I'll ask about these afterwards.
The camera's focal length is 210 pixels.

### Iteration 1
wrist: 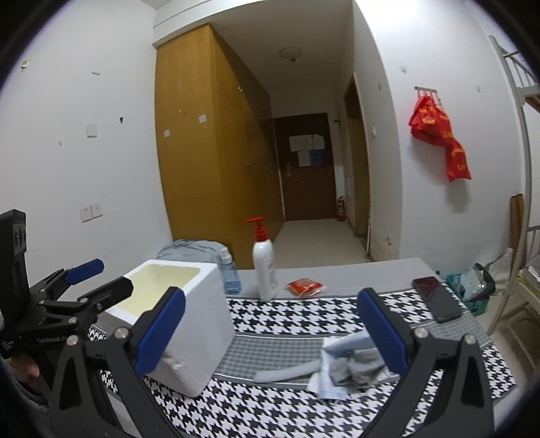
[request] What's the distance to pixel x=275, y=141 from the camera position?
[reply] 3724 millimetres.

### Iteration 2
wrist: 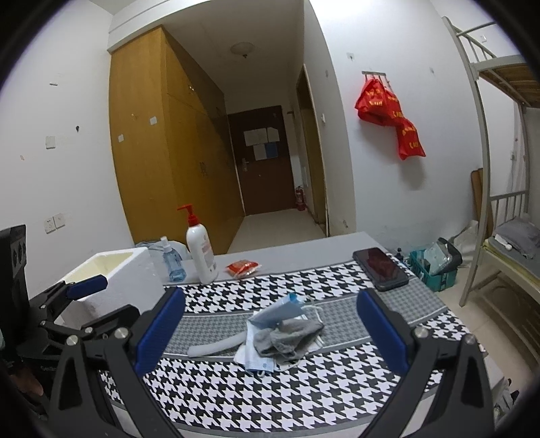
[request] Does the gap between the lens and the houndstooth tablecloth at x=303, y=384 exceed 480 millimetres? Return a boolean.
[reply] False

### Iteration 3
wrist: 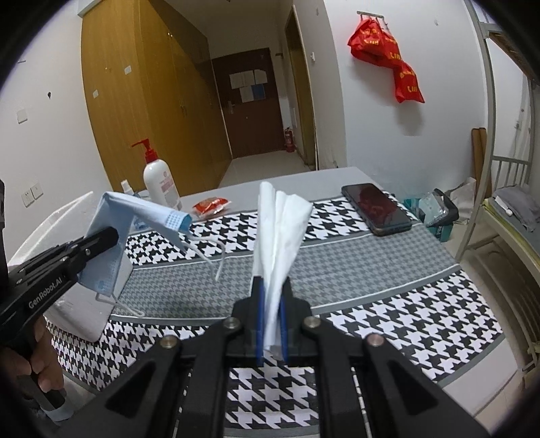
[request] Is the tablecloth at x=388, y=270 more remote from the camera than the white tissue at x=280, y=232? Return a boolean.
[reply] True
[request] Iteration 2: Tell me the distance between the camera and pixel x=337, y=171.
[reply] 1604 millimetres.

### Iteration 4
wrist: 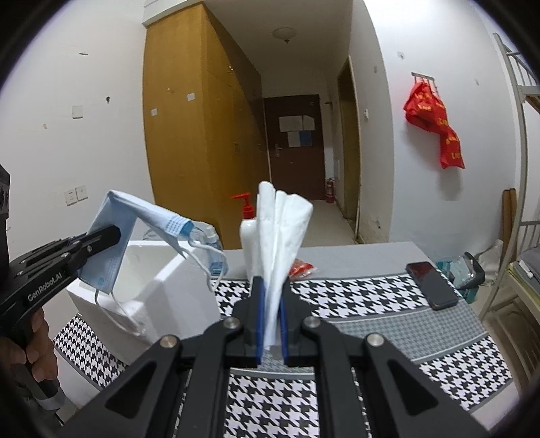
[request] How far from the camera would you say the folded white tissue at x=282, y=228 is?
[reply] 133 millimetres.
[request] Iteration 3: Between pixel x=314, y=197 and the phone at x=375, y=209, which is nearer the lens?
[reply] The phone at x=375, y=209.
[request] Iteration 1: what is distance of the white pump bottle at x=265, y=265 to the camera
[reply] 456 millimetres.
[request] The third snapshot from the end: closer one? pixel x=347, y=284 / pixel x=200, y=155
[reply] Pixel x=347, y=284.
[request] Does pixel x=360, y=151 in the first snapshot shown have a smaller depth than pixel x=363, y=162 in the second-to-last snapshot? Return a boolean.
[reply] False
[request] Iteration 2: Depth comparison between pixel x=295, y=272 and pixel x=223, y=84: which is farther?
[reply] Pixel x=223, y=84.
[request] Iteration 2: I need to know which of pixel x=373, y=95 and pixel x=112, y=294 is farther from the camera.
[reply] Pixel x=373, y=95.
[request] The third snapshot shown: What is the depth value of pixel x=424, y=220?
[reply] 1184 millimetres.
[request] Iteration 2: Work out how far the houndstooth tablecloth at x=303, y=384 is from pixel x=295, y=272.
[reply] 293 millimetres.
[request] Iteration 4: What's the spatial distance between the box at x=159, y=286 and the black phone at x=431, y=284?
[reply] 500 millimetres.
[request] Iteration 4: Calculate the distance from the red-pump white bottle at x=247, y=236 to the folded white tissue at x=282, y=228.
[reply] 294 millimetres.
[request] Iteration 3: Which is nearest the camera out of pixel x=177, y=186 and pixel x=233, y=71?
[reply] Pixel x=177, y=186.
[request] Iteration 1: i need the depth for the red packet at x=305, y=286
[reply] 478 millimetres.
